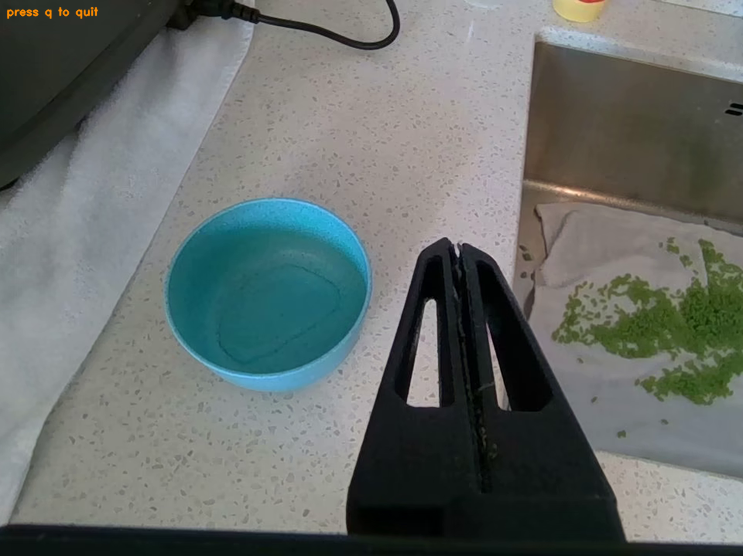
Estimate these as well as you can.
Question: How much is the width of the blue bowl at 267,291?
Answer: about 111 millimeters

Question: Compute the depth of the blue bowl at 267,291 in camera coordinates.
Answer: about 316 millimeters

